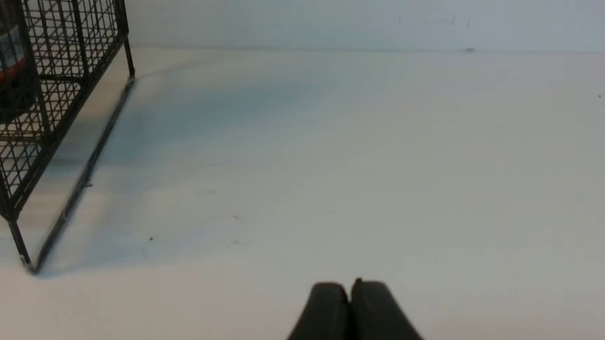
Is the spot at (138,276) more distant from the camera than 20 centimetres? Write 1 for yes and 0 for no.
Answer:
1
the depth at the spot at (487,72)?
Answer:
About 0.555 metres from the camera.
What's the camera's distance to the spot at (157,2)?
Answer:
The camera is 0.561 metres from the spot at (157,2).
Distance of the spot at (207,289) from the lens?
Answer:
Around 0.347 metres.
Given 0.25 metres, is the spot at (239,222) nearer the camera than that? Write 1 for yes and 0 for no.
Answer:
0
